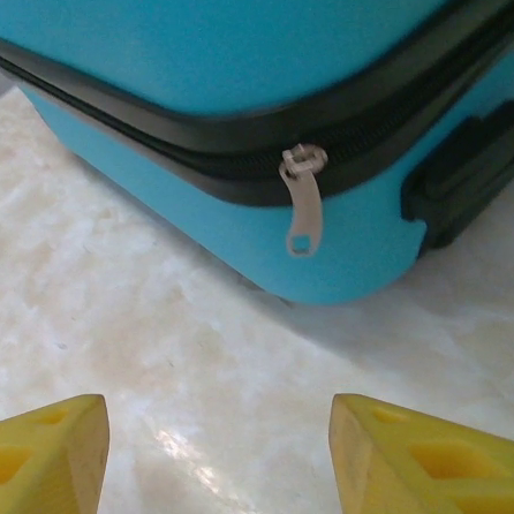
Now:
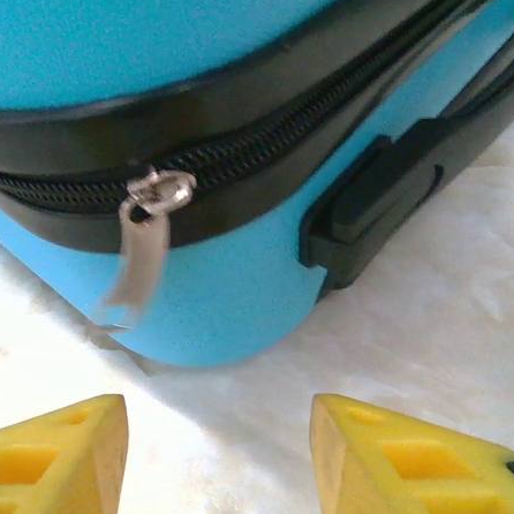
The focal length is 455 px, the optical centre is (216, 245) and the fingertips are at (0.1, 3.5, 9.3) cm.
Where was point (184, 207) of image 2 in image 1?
[322, 171]
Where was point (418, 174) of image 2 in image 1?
[502, 145]
